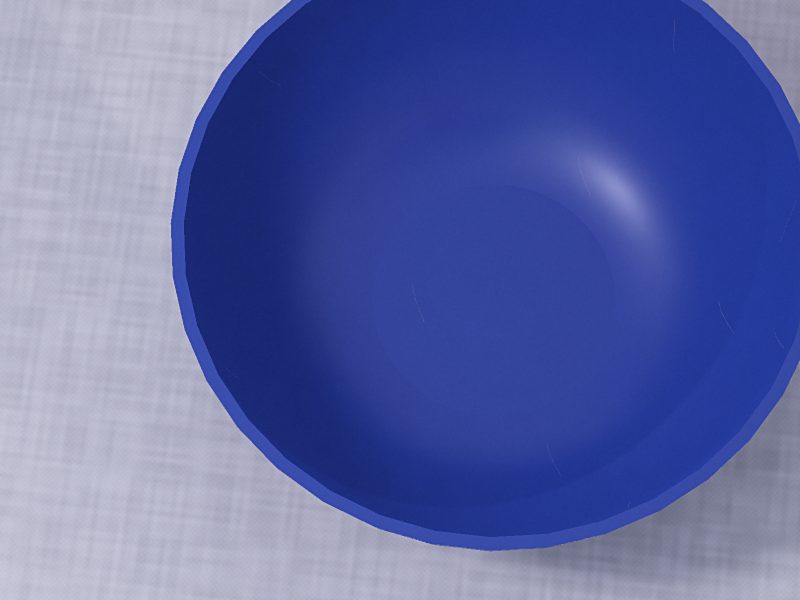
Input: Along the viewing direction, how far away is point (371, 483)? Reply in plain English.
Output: In this image, the depth of point (371, 483) is roughly 703mm.
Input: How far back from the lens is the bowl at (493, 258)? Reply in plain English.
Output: Along the camera's viewing axis, the bowl at (493, 258) is 741mm out.
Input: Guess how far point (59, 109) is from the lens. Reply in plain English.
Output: Seen from the camera, point (59, 109) lies at a depth of 758mm.
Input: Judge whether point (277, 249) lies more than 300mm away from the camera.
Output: Yep.
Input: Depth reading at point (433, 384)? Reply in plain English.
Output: Point (433, 384) sits 731mm from the camera.
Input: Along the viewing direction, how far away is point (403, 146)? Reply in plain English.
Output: The photo places point (403, 146) at a depth of 745mm.
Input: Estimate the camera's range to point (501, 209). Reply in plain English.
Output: The camera sees point (501, 209) at a depth of 744mm.
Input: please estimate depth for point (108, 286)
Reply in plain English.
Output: Point (108, 286) has a depth from the camera of 744mm.
